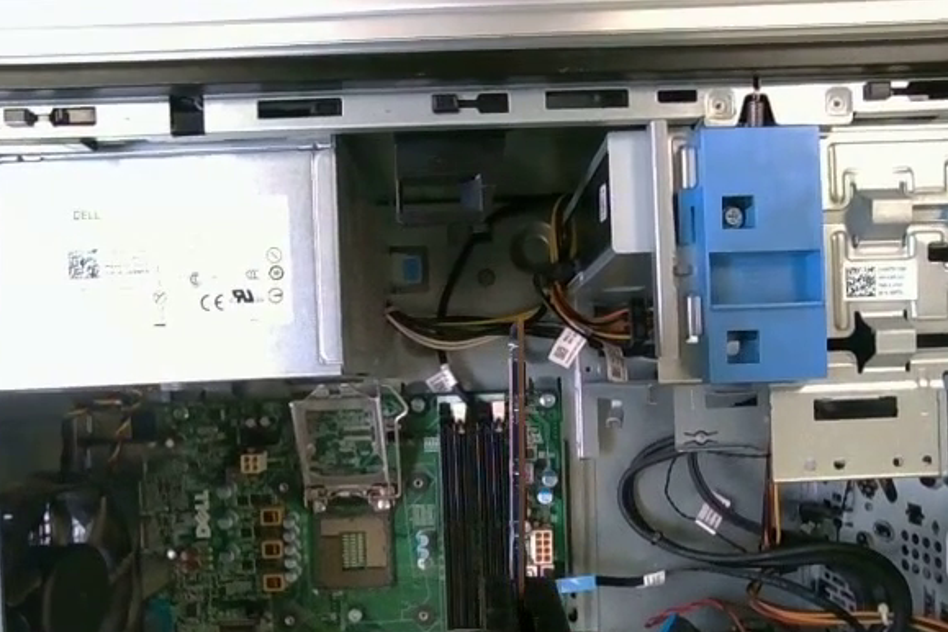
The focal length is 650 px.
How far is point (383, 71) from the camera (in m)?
0.201
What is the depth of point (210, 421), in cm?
35.8
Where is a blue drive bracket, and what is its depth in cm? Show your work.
Pixel: (752, 210)
Endpoints: (747, 128), (755, 382)
Size in the image = sqrt((755 - 747)^2 + (382 - 128)^2) = 254 px
Actual size: about 8.1 cm
Distance = focal length * actual size / size in the image = 650 * 8.1 / 254 = 20.7 cm
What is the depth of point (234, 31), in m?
0.199
